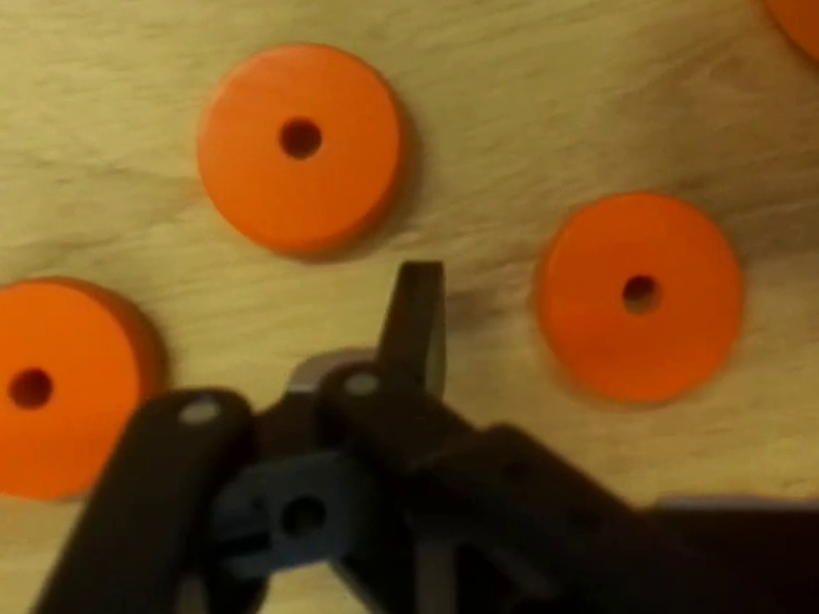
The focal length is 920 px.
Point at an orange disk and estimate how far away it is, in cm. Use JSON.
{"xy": [642, 284], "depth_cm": 16.6}
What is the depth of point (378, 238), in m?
0.170
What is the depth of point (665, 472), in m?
0.169
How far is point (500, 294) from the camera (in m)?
0.170
